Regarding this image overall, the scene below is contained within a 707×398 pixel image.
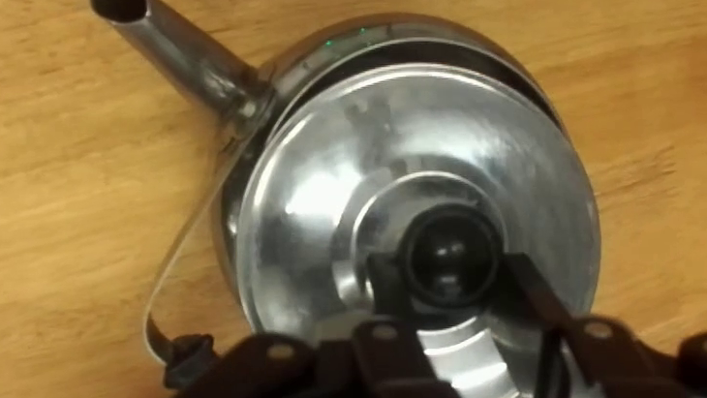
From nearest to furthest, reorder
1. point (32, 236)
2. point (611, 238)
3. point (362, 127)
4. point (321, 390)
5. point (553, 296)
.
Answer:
point (321, 390), point (553, 296), point (362, 127), point (32, 236), point (611, 238)

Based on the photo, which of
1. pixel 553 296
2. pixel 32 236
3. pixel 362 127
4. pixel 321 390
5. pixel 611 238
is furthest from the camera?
pixel 611 238

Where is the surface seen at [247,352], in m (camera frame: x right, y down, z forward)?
(-0.018, 0.025, 0.116)

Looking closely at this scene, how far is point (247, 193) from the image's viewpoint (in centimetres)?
17.8

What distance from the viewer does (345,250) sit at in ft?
0.589

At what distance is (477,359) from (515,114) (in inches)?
2.53

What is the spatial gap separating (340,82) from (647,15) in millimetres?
170

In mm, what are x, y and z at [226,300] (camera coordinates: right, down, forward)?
(-48, 39, 266)

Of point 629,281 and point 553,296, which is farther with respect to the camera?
point 629,281

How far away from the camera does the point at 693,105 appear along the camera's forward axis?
0.301 m

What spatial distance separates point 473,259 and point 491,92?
1.75 inches

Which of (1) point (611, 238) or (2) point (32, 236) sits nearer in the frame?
(2) point (32, 236)

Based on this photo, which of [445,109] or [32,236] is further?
[32,236]

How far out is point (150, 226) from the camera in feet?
0.834

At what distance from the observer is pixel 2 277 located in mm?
244

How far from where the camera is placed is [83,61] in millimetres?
241

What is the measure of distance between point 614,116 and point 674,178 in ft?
0.130

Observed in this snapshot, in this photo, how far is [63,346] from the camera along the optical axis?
25.2cm

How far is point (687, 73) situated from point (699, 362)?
209 millimetres

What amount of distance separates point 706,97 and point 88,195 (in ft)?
0.816

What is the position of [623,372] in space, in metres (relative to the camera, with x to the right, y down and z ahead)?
(0.044, 0.028, 0.116)

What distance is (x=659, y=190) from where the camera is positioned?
30.2 cm

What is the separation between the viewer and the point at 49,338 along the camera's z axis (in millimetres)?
251
